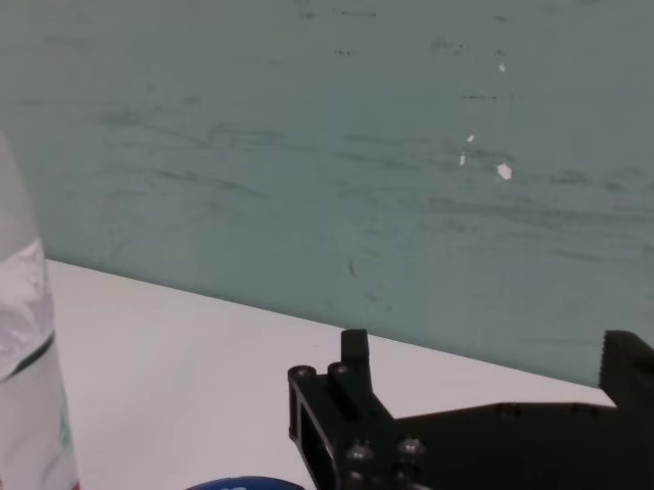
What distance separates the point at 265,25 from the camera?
42.6cm

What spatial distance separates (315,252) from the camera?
456mm

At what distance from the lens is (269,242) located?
47.7 centimetres

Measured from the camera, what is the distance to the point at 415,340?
43.0cm

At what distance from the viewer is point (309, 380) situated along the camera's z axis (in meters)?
0.143

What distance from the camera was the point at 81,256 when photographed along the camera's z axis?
0.613 meters

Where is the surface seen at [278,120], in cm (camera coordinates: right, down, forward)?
(-4.1, -9.5, 44.2)

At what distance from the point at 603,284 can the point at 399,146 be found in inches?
5.79

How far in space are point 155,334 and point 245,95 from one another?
186 mm

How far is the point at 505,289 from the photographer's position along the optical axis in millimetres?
384

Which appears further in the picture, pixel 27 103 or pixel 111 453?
pixel 27 103

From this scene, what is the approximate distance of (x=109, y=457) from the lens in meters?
0.314

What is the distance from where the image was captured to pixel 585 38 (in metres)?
0.323

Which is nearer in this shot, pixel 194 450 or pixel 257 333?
pixel 194 450

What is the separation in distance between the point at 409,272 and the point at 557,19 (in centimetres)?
17.6

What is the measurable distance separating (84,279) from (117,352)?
17.6cm

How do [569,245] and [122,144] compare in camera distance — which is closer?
[569,245]

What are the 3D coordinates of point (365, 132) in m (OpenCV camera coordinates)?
(0.019, -0.080, 0.406)

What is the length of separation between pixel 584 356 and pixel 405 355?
109 mm

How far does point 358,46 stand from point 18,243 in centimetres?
30.3

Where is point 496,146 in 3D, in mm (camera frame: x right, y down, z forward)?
(93, -63, 363)

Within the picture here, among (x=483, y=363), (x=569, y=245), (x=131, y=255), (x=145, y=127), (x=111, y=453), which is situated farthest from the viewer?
(x=131, y=255)

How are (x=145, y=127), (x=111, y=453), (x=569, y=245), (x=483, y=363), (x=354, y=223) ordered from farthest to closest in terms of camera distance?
(x=145, y=127)
(x=354, y=223)
(x=483, y=363)
(x=569, y=245)
(x=111, y=453)
